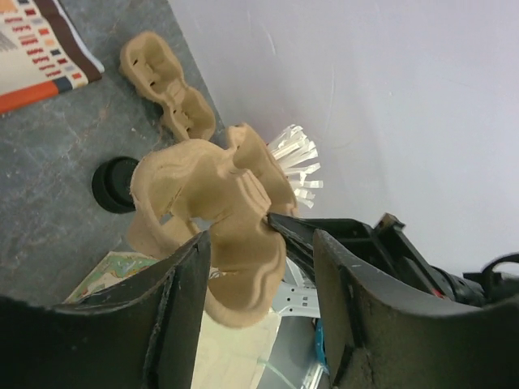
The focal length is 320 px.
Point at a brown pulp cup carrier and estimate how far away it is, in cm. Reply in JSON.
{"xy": [150, 65], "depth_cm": 57.8}
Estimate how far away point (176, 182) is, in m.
0.179
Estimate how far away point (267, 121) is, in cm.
75.9
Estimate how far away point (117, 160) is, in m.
0.493
